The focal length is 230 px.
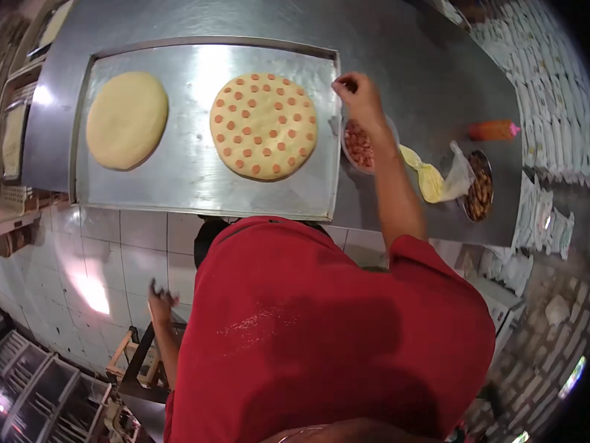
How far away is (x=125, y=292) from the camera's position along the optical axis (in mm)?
1309

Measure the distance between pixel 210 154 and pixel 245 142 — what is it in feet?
0.30

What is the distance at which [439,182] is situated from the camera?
0.59 meters

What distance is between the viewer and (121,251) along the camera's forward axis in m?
1.23

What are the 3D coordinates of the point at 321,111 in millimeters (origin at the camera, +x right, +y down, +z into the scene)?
(70, -268, 513)

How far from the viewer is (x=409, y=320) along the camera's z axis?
0.17 metres

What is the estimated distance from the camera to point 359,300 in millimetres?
202

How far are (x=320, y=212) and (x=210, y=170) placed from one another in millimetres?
281

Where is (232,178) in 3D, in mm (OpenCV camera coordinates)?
(-141, -97, 496)

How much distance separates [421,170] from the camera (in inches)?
23.15

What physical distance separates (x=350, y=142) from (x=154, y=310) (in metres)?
0.68

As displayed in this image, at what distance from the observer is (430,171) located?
589 millimetres

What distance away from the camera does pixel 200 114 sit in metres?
0.46

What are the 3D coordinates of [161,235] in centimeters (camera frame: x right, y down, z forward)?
(-85.6, 9.6, 127.9)

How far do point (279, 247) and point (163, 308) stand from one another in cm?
44.0

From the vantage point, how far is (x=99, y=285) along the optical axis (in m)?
1.24
